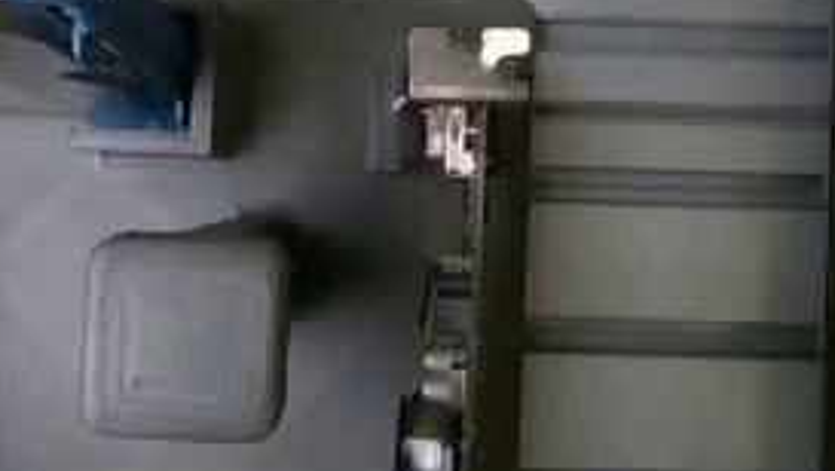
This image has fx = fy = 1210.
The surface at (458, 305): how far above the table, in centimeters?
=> 7.8
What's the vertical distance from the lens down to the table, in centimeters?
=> 32.1
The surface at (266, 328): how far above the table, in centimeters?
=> 14.7
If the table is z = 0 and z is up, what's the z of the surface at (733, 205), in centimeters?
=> 0.0
